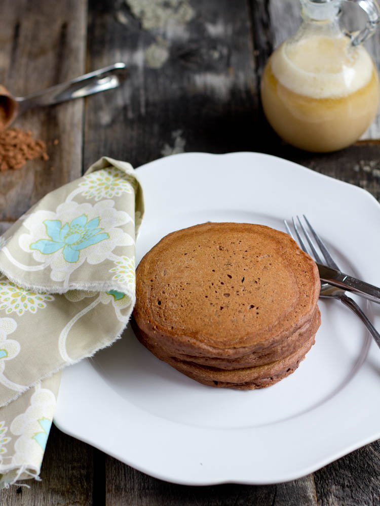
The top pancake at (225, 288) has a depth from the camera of 423 mm.
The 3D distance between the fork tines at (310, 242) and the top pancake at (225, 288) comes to 85 mm.
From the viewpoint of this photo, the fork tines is 482 mm away.
